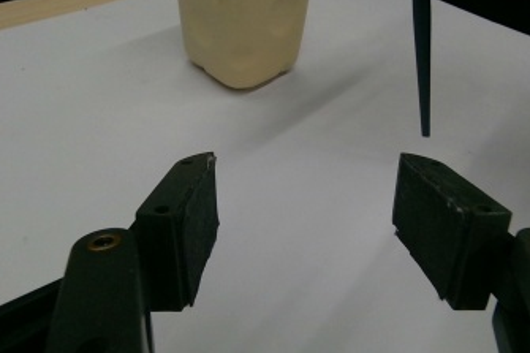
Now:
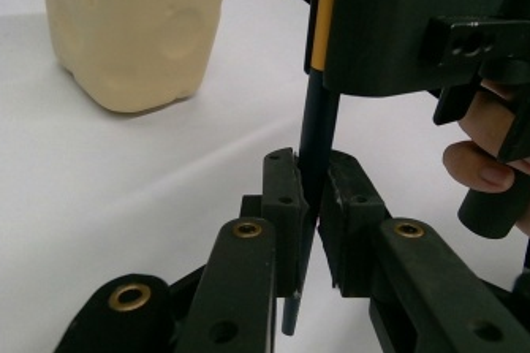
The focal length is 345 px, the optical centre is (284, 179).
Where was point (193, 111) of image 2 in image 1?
[294, 81]
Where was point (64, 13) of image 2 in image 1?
[196, 17]
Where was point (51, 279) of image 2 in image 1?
[223, 205]
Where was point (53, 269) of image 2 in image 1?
[222, 199]
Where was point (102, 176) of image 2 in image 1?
[238, 136]
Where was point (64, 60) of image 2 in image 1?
[194, 57]
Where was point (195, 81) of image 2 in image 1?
[294, 55]
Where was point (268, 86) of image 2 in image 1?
[352, 52]
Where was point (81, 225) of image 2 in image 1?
[233, 170]
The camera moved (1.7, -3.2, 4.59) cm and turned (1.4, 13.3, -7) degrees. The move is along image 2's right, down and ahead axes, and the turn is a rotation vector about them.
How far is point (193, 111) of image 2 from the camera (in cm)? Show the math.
In image 1: (294, 81)
Lens distortion: small
Without the rotation = (294, 81) rotated by (-1.4, -13.3, 7) degrees = (225, 86)
Shift in x = 225 − 193 = 32 px
Pixels from centre = 225 − 284 = -59 px
Depth = (focal length × move right − pixels from centre × move ahead) ÷ shift = (345 × 1.7 − (-59) × 4.59) ÷ 32 = (586.5 − (-270.81)) ÷ 32 = 857.31 ÷ 32 = 26.8 cm
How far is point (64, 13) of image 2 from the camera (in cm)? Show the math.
In image 1: (196, 17)
Lens distortion: small
Without the rotation = (196, 17) rotated by (-1.4, -13.3, 7) degrees = (128, -1)
Shift in x = 128 − 64 = 64 px
Pixels from centre = 128 − 284 = -156 px
Depth = (focal length × move right − pixels from centre × move ahead) ÷ shift = (345 × 1.7 − (-156) × 4.59) ÷ 64 = (586.5 − (-716.04)) ÷ 64 = 1302.54 ÷ 64 = 20.4 cm
